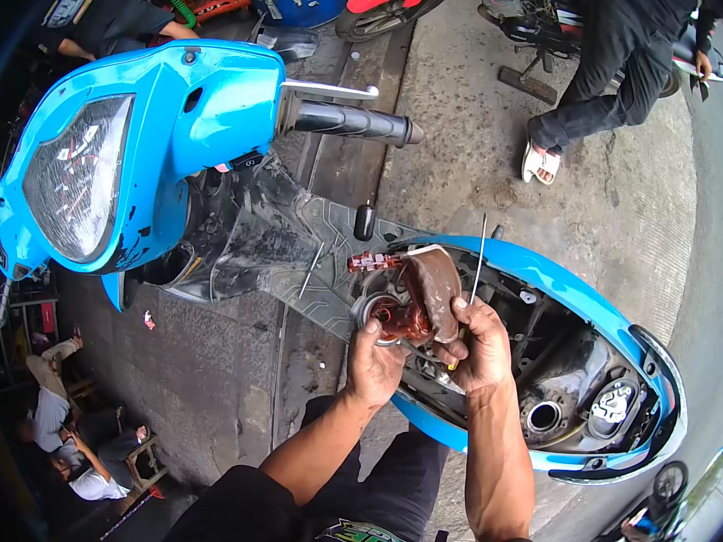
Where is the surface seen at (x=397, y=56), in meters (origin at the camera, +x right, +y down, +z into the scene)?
(0.154, -1.029, 1.035)

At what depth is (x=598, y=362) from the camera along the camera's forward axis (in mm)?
346

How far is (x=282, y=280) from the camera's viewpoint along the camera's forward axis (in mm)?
892

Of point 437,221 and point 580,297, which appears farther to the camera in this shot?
point 437,221

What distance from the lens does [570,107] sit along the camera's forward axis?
2.119 ft

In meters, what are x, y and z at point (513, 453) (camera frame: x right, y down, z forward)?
(0.175, 0.218, 0.241)

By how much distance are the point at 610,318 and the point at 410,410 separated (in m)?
0.439

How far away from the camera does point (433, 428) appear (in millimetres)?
475

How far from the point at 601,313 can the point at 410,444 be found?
56.8cm

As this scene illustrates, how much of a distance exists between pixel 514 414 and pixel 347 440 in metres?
0.217

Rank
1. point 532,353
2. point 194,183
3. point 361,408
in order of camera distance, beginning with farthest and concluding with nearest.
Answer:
point 532,353
point 194,183
point 361,408

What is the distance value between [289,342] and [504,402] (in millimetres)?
1023

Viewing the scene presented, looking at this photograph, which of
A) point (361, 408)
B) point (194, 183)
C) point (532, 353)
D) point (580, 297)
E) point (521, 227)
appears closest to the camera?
point (361, 408)

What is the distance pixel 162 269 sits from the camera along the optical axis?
20.65 inches

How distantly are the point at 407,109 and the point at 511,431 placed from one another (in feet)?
3.865

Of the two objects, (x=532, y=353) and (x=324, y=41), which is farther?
(x=324, y=41)

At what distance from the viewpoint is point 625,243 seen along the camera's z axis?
0.882 metres

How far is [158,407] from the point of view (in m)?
1.316

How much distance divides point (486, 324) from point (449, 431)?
1.069ft

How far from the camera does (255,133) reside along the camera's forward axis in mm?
197

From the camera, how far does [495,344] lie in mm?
259

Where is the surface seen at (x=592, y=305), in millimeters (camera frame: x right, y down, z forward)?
(421, 64, 378)
